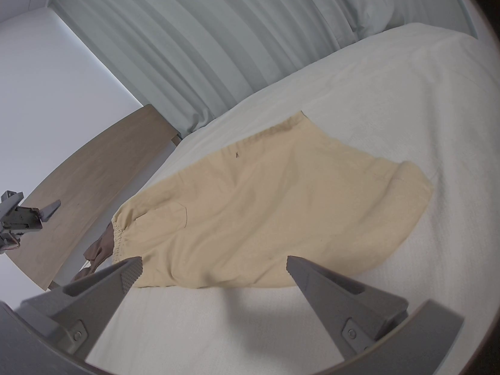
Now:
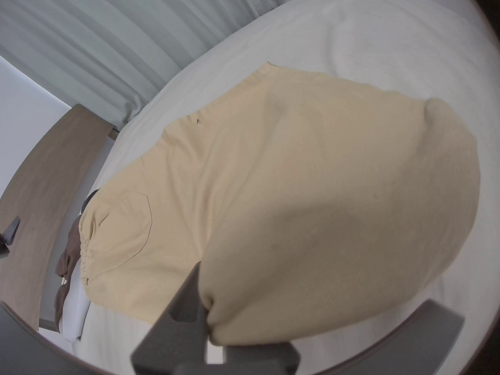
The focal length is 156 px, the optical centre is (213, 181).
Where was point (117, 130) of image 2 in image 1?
[180, 137]
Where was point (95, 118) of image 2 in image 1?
[163, 121]
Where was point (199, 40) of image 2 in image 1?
[275, 65]
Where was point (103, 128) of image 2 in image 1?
[168, 132]
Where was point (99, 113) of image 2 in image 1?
[168, 117]
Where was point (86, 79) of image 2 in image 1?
[161, 84]
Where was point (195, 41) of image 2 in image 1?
[272, 66]
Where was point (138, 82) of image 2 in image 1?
[210, 97]
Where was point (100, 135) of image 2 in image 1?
[164, 138]
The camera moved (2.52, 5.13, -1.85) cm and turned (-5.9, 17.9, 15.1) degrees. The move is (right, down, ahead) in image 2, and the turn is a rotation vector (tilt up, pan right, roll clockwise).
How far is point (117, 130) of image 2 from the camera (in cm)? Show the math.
Match in image 1: (180, 137)
Lens distortion: too large to triangulate
Depth by eye ≈ 119.6 cm
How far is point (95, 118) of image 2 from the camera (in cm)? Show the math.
Match in image 1: (163, 121)
Lens distortion: too large to triangulate
Depth by eye ≈ 105.2 cm
